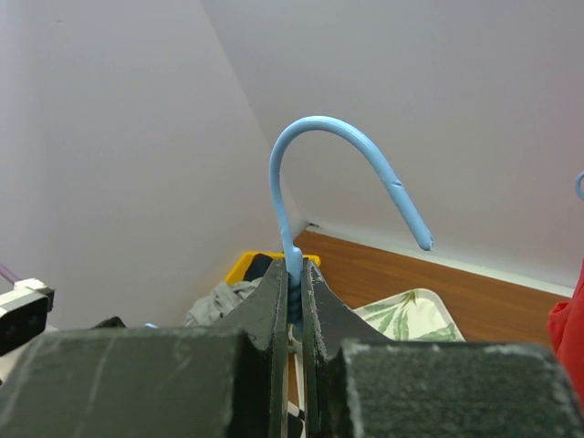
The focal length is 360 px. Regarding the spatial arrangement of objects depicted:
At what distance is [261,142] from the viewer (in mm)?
966

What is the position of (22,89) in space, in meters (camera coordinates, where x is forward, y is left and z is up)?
(0.609, 0.476, 0.231)

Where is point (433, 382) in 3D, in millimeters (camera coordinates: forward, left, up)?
(31, -12, -14)

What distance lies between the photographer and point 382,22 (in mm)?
556

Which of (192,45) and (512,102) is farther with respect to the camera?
(192,45)

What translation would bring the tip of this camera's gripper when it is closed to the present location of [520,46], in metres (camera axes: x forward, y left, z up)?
(0.311, -0.289, 0.250)

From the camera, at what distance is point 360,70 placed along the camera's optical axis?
63.9 cm

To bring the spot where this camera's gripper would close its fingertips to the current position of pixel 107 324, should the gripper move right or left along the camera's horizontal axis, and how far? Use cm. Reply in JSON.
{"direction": "left", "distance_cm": 18.8}

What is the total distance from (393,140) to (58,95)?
0.63 meters

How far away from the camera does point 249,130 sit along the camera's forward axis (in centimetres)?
93.4

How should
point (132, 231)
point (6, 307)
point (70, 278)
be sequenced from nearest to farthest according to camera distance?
point (6, 307) < point (70, 278) < point (132, 231)

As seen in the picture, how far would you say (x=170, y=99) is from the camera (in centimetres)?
78.1

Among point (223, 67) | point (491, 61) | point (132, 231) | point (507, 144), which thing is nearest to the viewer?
point (491, 61)

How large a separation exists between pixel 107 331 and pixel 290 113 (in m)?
0.85

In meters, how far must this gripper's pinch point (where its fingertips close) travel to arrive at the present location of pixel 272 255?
0.79

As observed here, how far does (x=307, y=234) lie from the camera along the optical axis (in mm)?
1069

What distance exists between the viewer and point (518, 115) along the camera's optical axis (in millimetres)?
516

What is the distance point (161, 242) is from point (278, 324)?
0.81 metres

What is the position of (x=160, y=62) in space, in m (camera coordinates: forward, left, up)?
(0.753, 0.295, 0.343)

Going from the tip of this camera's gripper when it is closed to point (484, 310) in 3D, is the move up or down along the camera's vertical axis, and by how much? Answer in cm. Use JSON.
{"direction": "down", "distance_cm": 14.1}

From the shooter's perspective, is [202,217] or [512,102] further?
[202,217]

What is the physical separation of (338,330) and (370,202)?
806 millimetres

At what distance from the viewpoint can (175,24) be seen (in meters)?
0.76

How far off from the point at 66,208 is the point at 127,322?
284 millimetres

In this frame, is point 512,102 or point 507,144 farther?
point 507,144

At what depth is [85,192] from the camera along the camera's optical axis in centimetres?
70.0

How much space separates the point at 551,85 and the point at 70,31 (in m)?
0.78
